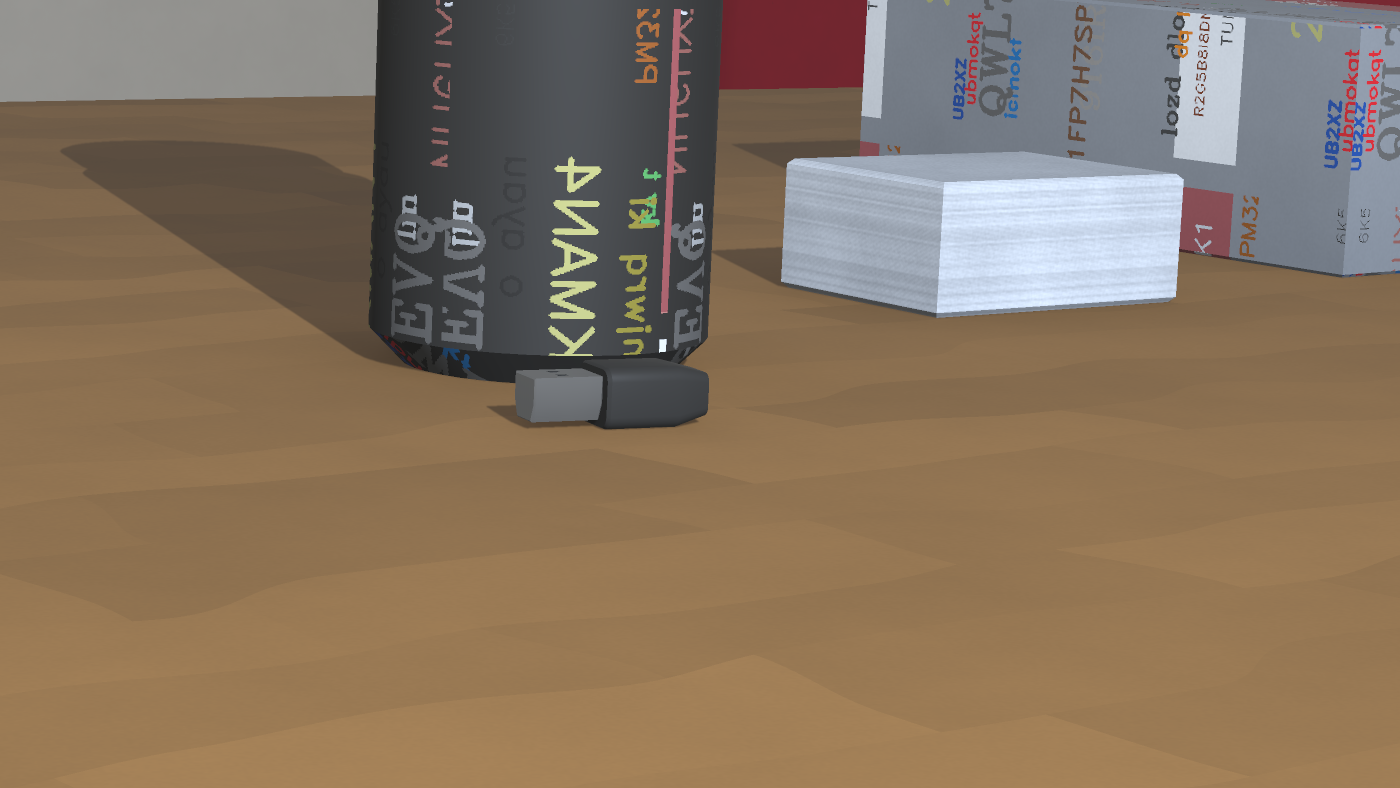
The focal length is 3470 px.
The plug appears at a camera distance of 21.8 inches.
Lengthwise, the plug comes in at around 1.3 inches.
The width across the plug works out to 0.4 inches.
